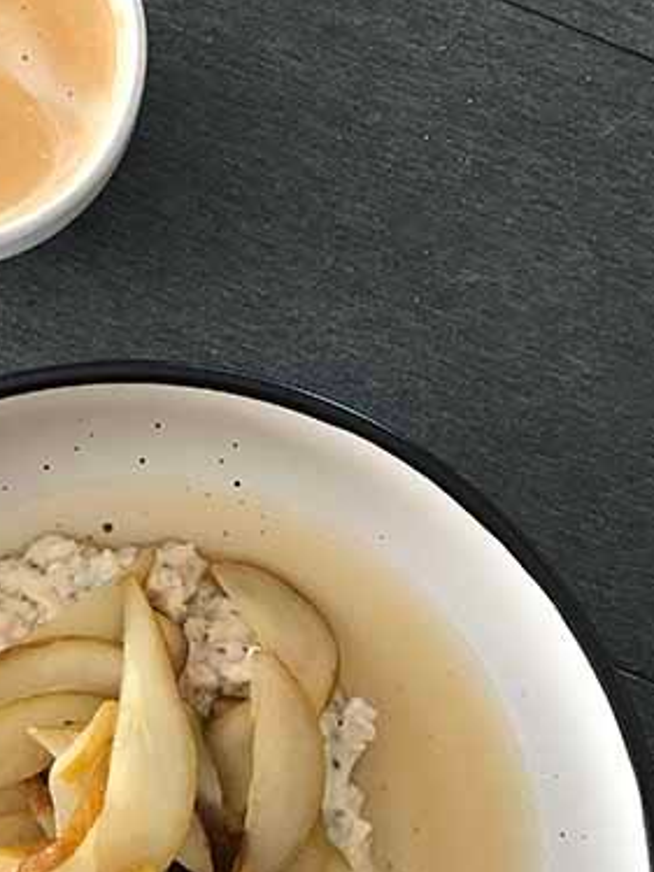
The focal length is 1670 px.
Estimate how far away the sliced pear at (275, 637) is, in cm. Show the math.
Opposite edges: (215, 557), (335, 689)
Real size ≈ 3.2 cm
Size in pixels = √((335 − 215)² + (689 − 557)²) = 178 px
Depth = focal length × real size ÷ size in pixels = 1670 × 3.2 ÷ 178 = 30.0 cm
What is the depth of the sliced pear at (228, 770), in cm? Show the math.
Opposite edges: (236, 699), (236, 826)
Real size ≈ 2.2 cm
Size in pixels = 826 − 699 = 127 px
Depth = focal length × real size ÷ size in pixels = 1670 × 2.2 ÷ 127 = 28.9 cm
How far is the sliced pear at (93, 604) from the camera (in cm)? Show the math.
Opposite edges: (30, 638), (151, 552)
Real size ≈ 2.6 cm
Size in pixels = √((151 − 30)² + (638 − 552)²) = 148 px
Depth = focal length × real size ÷ size in pixels = 1670 × 2.6 ÷ 148 = 29.3 cm
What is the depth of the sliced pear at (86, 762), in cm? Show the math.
Opposite edges: (103, 703), (80, 833)
Real size ≈ 2.2 cm
Size in pixels = √((103 − 80)² + (833 − 703)²) = 132 px
Depth = focal length × real size ÷ size in pixels = 1670 × 2.2 ÷ 132 = 27.8 cm
